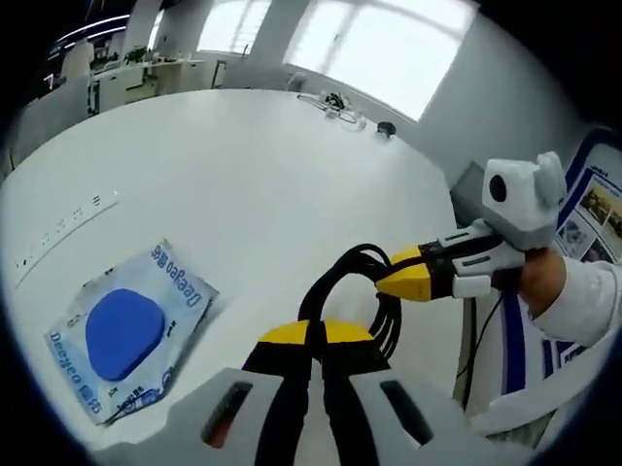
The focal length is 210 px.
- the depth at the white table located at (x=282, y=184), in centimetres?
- I'd estimate 36.2 centimetres.
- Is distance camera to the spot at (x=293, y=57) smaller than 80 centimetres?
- No
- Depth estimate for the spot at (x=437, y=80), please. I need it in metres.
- Approximately 1.268 metres.
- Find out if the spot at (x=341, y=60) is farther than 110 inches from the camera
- No
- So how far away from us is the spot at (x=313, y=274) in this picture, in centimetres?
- Close to 25.7 centimetres.
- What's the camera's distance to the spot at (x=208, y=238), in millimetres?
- Approximately 230 millimetres.
